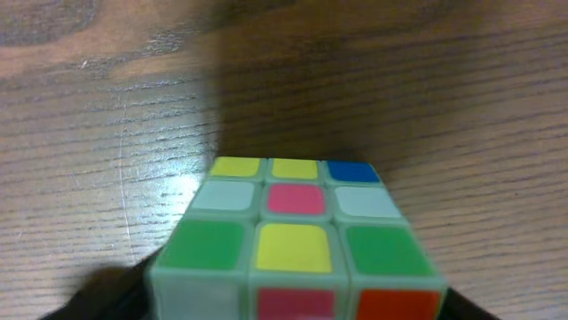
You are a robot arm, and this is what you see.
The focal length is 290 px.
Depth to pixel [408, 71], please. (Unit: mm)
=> 90 mm.
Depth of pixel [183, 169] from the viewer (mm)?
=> 106 mm.
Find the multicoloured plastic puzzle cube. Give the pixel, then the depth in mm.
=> [297, 240], 67 mm
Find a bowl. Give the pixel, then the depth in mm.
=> I don't see any bowl in this image.
